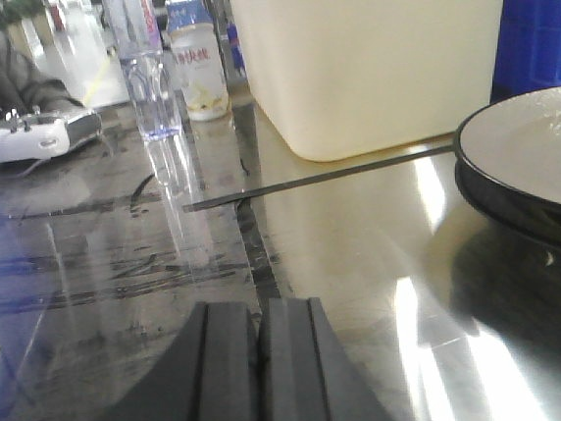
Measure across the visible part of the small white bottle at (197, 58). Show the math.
Physical span ≈ 6.0 cm
Edges: (177, 63), (219, 54)
Span in pixels = √((219 - 177)² + (63 - 54)²) = 43 px
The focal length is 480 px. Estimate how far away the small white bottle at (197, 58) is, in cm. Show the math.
Depth = focal length × physical span / span in pixels = 480 × 6.0 / 43 = 67.0 cm
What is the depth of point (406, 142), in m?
0.508
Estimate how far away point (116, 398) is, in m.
0.282
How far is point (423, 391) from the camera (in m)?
0.253
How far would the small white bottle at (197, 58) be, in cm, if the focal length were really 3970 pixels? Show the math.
Depth = focal length × physical span / span in pixels = 3970 × 6.0 / 43 = 554.0 cm
